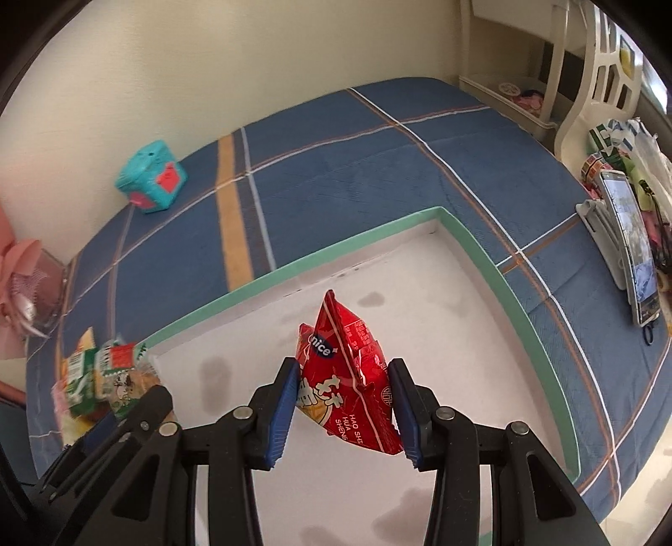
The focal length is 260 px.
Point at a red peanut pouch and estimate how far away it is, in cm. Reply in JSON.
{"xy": [345, 378], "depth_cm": 9.5}
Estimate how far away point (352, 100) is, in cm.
32.3
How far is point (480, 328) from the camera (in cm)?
16.4
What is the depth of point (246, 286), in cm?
17.8
